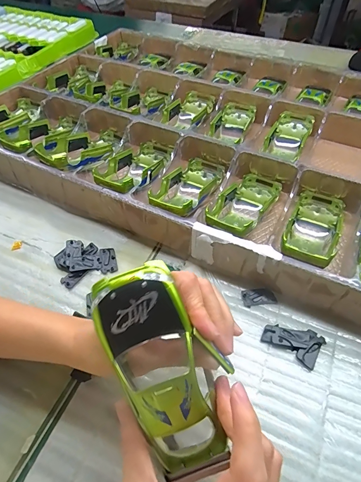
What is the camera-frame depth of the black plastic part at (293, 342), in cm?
28.3
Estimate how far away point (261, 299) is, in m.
0.311
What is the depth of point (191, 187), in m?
0.369
